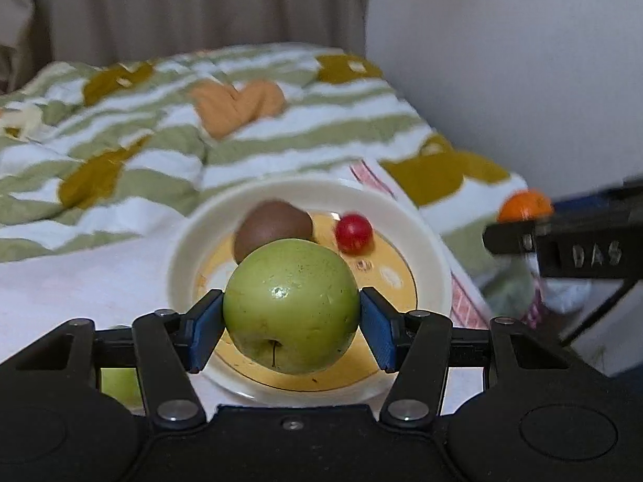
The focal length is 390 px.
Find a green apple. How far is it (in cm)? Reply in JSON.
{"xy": [291, 300], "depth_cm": 12.6}
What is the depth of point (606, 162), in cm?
53.2
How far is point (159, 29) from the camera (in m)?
1.201
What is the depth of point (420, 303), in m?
0.266
